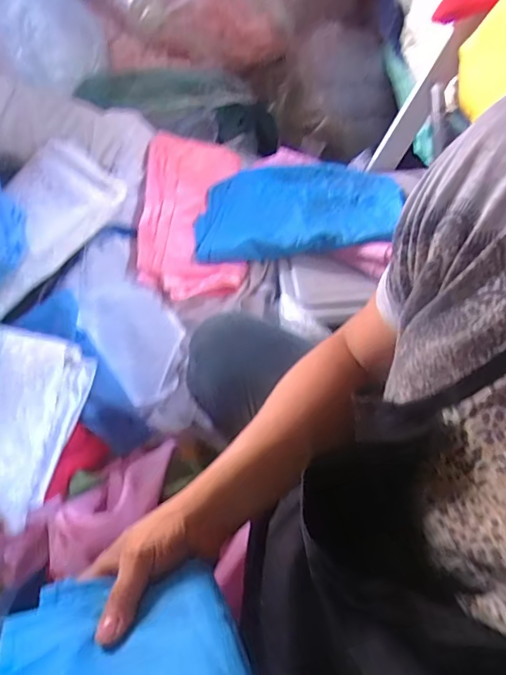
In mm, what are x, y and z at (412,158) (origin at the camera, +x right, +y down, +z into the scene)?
(364, -408, 1129)

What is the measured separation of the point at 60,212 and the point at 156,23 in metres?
0.67

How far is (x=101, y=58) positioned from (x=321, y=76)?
56.4cm

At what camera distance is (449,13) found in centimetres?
83.3

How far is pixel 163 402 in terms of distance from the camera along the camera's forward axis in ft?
2.84

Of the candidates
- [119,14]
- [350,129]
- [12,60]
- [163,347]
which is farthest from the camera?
[350,129]

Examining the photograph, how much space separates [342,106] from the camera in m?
1.35

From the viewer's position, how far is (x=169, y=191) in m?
0.97

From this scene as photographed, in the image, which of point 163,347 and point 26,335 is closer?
point 26,335

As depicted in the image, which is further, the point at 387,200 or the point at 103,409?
the point at 387,200

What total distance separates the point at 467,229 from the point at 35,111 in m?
1.05

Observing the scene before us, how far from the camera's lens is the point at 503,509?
23.4 cm

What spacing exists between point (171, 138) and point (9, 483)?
0.75 meters

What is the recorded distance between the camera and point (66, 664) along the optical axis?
12.49 inches

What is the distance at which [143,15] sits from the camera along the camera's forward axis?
1.24 m

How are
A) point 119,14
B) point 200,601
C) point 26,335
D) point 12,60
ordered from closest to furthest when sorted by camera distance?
point 200,601
point 26,335
point 12,60
point 119,14

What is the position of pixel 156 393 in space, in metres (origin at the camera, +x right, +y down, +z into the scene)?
(-0.166, 0.097, 0.857)

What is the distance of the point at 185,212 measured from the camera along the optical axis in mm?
973

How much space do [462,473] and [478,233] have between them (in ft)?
0.41

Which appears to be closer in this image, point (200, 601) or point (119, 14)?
point (200, 601)

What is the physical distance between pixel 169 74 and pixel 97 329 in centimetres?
76.2

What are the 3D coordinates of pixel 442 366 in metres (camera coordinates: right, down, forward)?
(0.103, 0.016, 0.268)

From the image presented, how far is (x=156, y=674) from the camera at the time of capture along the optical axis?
12.28 inches
